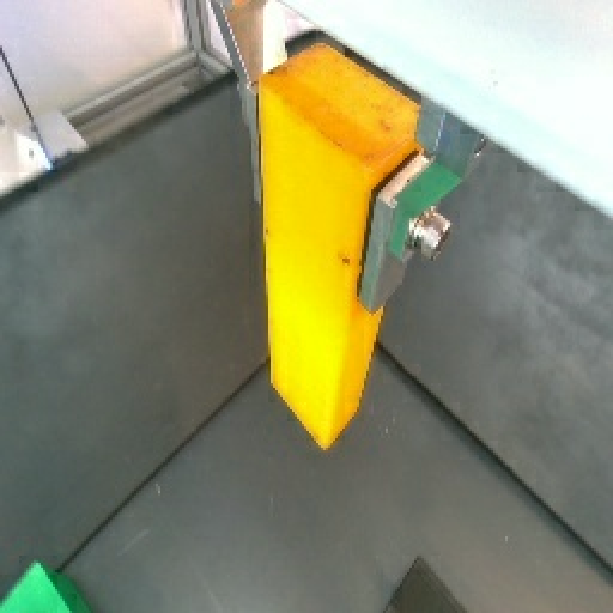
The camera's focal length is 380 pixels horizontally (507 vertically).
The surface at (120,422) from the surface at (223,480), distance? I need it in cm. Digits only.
10.2
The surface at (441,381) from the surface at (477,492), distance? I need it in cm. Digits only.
8.4
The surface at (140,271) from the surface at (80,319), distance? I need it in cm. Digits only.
5.8
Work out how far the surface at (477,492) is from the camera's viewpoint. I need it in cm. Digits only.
35.2
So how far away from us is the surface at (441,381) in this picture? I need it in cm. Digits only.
38.5
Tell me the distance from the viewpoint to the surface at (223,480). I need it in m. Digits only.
0.357
